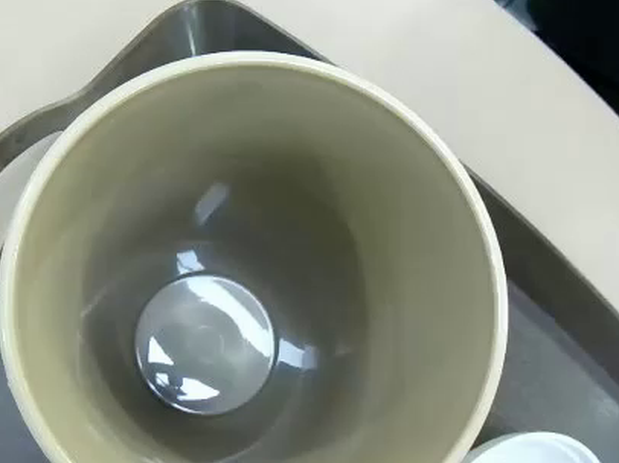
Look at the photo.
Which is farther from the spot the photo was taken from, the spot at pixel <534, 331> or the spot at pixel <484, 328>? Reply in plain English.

The spot at pixel <534, 331>, it's more distant.

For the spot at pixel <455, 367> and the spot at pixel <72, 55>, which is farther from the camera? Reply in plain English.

My answer is the spot at pixel <72, 55>.

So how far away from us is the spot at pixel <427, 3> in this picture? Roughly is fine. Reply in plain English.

The spot at pixel <427, 3> sits about 33 cm away.

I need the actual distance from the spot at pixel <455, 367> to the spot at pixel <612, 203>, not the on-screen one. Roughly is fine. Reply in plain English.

29 cm

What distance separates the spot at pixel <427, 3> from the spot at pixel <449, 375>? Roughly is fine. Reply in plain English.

approx 29 cm

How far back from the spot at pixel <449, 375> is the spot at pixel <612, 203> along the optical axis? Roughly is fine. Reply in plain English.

Around 23 cm, I think.

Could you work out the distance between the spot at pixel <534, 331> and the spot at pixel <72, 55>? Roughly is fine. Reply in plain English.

Roughly 28 cm in a straight line.

